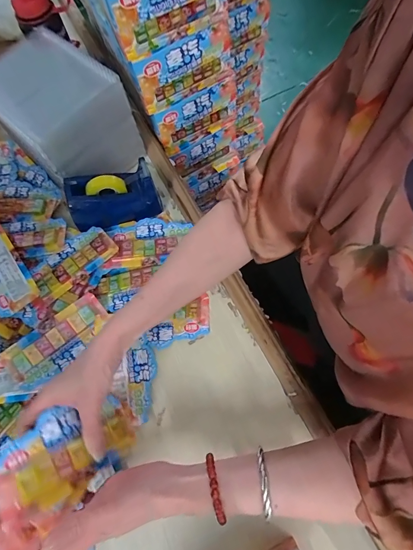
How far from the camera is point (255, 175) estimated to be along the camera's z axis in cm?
30.9

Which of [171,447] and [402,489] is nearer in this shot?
[402,489]

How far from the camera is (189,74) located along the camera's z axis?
49.9 centimetres

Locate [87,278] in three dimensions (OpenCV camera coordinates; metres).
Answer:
(-0.178, 0.007, 0.469)

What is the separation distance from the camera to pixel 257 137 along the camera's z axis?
966mm

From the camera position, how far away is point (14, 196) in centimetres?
53.0

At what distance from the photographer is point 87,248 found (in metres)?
0.47

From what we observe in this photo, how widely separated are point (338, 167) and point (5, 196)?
0.52 meters

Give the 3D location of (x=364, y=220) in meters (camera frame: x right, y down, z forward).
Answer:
(0.110, -0.038, 0.232)

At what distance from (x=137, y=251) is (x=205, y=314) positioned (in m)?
0.14

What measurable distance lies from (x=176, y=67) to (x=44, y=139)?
0.22 meters

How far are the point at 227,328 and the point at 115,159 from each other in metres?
0.33

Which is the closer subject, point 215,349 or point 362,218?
point 362,218

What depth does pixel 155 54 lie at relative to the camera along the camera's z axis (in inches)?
17.65

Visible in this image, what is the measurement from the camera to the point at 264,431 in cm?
40.2

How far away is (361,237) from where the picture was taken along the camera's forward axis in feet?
0.79

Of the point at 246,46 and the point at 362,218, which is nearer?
the point at 362,218

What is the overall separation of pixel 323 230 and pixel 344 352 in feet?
0.39

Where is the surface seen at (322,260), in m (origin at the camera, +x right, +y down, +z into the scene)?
(0.105, -0.012, 0.297)

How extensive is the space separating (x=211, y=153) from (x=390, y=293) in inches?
20.19

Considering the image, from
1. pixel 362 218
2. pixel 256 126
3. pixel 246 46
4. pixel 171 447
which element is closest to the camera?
pixel 362 218

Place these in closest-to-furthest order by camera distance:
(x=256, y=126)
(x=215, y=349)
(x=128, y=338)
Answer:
(x=128, y=338) < (x=215, y=349) < (x=256, y=126)

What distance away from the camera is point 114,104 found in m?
0.45
